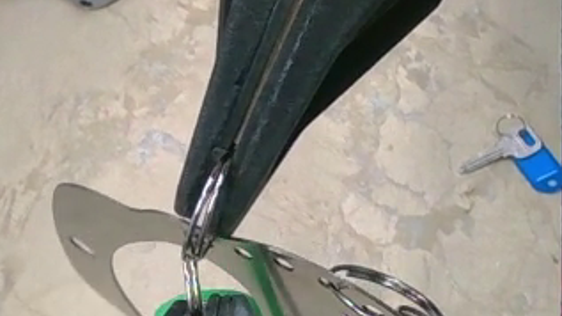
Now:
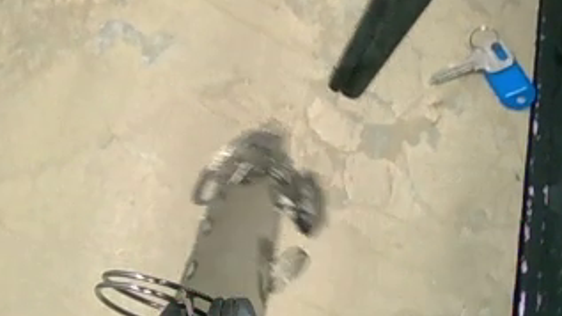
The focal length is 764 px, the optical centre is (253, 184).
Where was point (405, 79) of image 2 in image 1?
[435, 169]
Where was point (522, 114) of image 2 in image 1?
[554, 197]
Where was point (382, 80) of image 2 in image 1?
[412, 171]
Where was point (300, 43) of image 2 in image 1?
[331, 142]
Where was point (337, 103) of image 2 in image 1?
[371, 197]
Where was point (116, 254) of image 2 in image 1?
out of view
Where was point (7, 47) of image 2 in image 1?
[55, 161]
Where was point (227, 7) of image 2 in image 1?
hidden
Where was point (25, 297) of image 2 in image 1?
out of view
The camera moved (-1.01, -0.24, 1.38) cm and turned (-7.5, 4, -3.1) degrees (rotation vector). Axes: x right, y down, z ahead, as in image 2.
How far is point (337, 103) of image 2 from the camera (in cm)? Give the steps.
Match in image 1: (371, 197)
Lens distortion: small
With the camera's turn undone = (371, 197) rotated by (7.5, -4, 3.1) degrees = (319, 102)
Shift in x = 319 - 337 = -18 px
Pixels from centre = 319 - 253 = 66 px
Depth = (focal length * move right - pixels from centre * move ahead) / shift = (764 * (-1.01) - 66 * 1.38) / (-18) = (-771.64 - 91.08) / (-18) = -862.72 / (-18) = 47.9 cm
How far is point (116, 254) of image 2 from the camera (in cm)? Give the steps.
Match in image 1: out of view, so can't triangulate
Depth: about 44.9 cm
